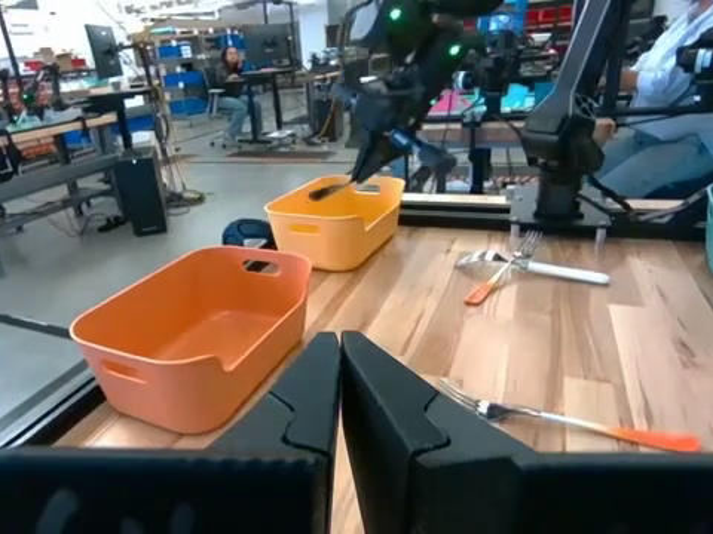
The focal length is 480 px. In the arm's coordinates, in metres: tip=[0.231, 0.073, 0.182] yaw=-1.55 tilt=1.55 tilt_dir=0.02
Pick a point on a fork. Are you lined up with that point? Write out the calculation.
Fork: at (681, 439)
Where the gripper would land if lowered vertically: below the picture
Error right in the picture ~ 0.229 m
Error up in the picture ~ 0.164 m
Picture right, in the arm's axes = (cos(yaw), sin(yaw)) = (cos(-1.55), sin(-1.55)) = (0.021, -1.000)
Picture up, in the arm's axes = (-sin(yaw), cos(yaw)) = (1.000, 0.021)
Move = error right * picture right + error up * picture up = 0.229 * (0.021, -1.000) + 0.164 * (1.000, 0.021) = (0.169, -0.226) m
Goal = tip + move = (0.231, 0.073) + (0.169, -0.226) = (0.400, -0.153) m
Distance to move = sqrt(0.169**2 + (-0.226)**2) = 0.282 m
Lined up (within 0.02 m)? 0.282 >= 0.02, so no
